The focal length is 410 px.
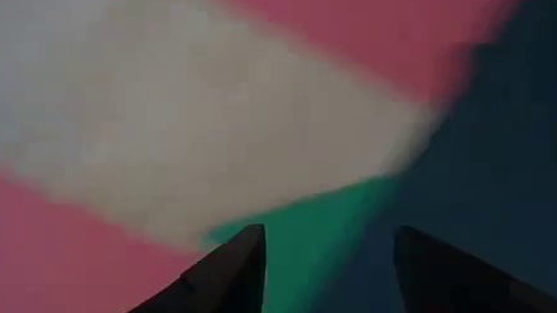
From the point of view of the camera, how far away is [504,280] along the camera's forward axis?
2.77 inches

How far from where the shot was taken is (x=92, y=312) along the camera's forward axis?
20.0 centimetres

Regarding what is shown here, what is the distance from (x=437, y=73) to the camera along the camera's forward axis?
20.1 centimetres

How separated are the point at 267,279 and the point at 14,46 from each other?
0.627 feet

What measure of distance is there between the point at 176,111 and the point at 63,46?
0.08 metres

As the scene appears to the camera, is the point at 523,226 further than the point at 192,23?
No

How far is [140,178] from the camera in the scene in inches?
8.27

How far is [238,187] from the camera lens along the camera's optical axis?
0.20 metres

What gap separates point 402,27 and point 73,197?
190 mm

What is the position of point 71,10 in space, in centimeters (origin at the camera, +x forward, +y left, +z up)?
(23.4, 11.6, 8.2)

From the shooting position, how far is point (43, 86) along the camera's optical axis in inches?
8.95

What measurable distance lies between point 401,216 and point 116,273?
141 mm

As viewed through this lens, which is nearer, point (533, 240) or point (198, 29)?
point (533, 240)

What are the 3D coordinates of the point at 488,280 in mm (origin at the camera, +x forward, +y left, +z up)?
(70, -37, -22)

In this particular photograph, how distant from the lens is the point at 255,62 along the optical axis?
0.703 feet

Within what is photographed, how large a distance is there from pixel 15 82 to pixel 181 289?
0.22m

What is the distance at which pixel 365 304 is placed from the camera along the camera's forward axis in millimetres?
184

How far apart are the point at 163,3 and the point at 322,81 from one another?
0.323 ft

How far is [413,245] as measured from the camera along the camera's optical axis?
8.9 cm

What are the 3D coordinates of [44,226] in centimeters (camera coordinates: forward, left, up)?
(21.2, 12.0, -3.6)
